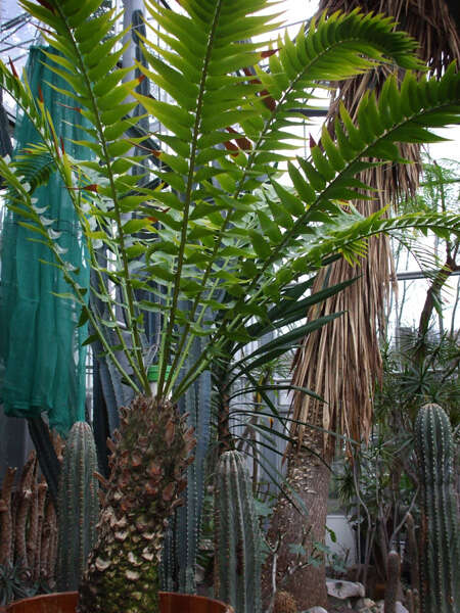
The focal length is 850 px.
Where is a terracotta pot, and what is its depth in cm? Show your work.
Location: (166, 604)
Endpoints: (8, 606), (231, 608)
Apparent size = √((231 - 8)² + (608 - 606)²) = 223 px
Real size ≈ 53.0 cm
Depth = focal length · real size / apparent size = 850 · 53.0 / 223 = 202.0 cm
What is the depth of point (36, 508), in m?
2.96
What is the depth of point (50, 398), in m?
2.43
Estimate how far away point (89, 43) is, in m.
1.80
